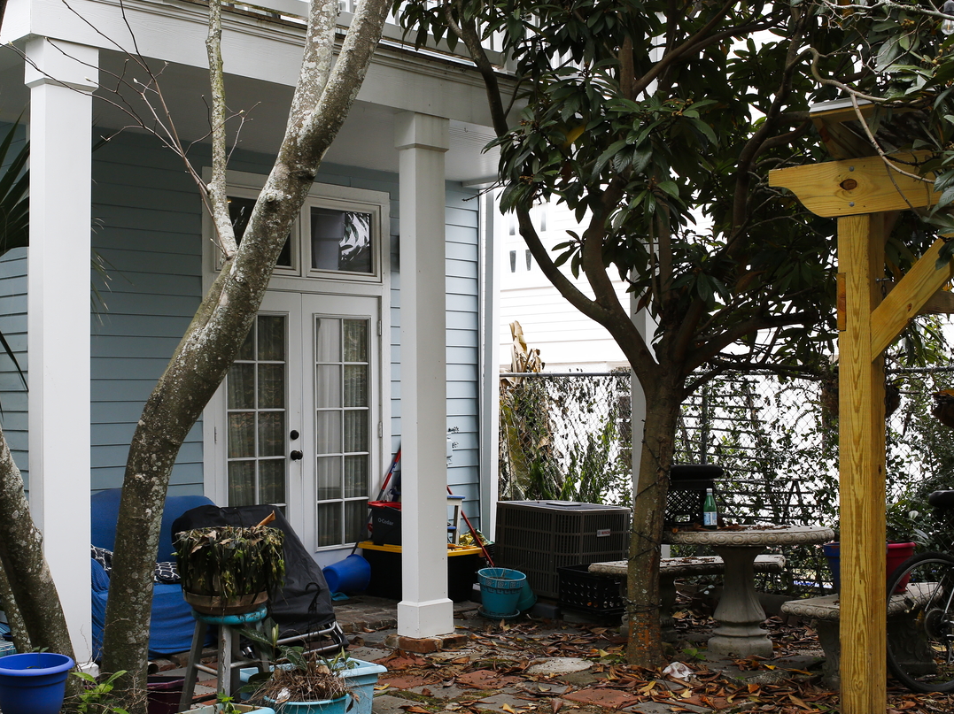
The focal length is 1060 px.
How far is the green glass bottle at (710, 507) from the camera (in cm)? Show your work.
Edges: (710, 487), (710, 528)
True size ≈ 24.1 cm
Size in pixels = 528 − 487 = 41 px
Depth = focal length × true size ÷ size in pixels = 1060 × 24.1 ÷ 41 = 623.1 cm
